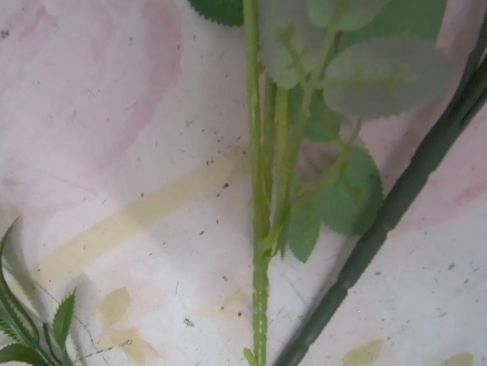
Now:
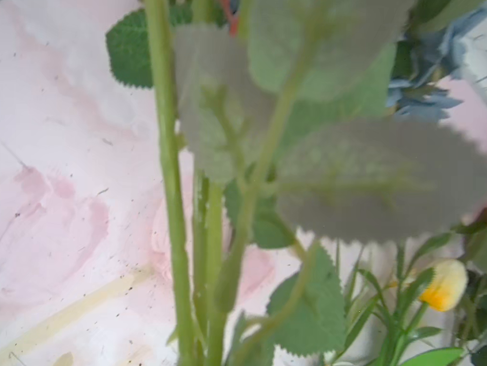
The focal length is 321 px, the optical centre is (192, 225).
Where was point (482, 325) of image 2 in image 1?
out of view
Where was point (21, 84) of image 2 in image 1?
out of view
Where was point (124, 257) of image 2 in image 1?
[215, 123]
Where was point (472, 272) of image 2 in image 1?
out of view
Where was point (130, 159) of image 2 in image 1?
out of view
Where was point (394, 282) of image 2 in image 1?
out of view
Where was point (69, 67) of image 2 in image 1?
out of view
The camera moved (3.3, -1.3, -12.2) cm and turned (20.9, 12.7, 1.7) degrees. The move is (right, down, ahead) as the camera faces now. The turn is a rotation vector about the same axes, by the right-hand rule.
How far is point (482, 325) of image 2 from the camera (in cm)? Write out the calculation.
Same point in image 1: out of view, so can't triangulate
Depth ≈ 29.4 cm
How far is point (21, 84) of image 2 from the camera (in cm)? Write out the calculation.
Same point in image 1: out of view, so can't triangulate
Depth ≈ 25.0 cm
